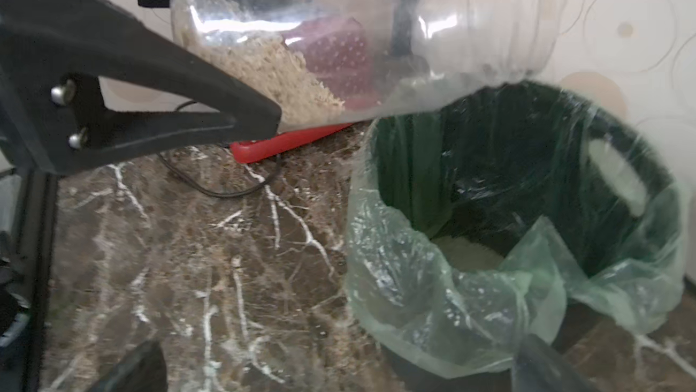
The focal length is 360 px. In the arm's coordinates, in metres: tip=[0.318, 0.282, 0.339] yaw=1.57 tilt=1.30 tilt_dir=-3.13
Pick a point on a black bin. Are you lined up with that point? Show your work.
Black bin: pixel (633, 176)
Going straight down, the gripper lands: below the picture
Gap right in the picture ≈ 0.204 m
Gap up in the picture ≈ 0.142 m
Picture right, in the arm's axes = (cos(yaw), sin(yaw)) = (cos(1.57), sin(1.57)) = (0.001, 1.000)
Picture up, in the arm's axes = (-sin(yaw), cos(yaw)) = (-1.000, 0.001)
Move = gap right × picture right + gap up × picture up = 0.204 × (0.001, 1.000) + 0.142 × (-1.000, 0.001) = (-0.142, 0.204) m
Goal = tip + move = (0.318, 0.282) + (-0.142, 0.204) = (0.176, 0.486) m
Length of the move = √((-0.142)² + 0.204²) = 0.249 m
Lined up (within 0.02 m)? 0.249 ≥ 0.02, so no
